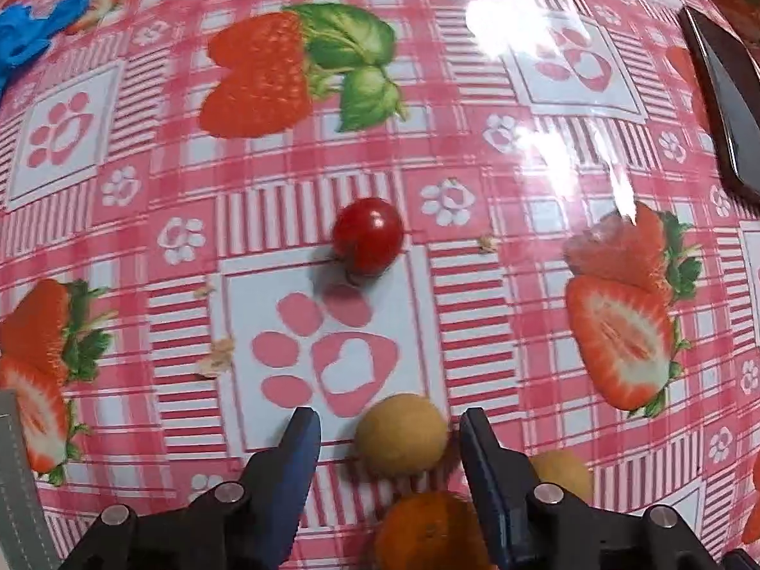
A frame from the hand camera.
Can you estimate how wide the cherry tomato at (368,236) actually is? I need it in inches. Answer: Approximately 0.9 in.
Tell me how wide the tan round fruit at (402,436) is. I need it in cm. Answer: Approximately 2.6 cm.
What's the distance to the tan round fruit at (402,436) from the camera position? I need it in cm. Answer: Approximately 10.7 cm.
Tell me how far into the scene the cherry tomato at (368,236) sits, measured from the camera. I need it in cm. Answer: Approximately 11.5 cm.
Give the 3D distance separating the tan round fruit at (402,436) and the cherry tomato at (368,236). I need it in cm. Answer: Approximately 5.8 cm.
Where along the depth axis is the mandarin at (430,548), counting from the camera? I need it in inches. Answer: Approximately 3.8 in.
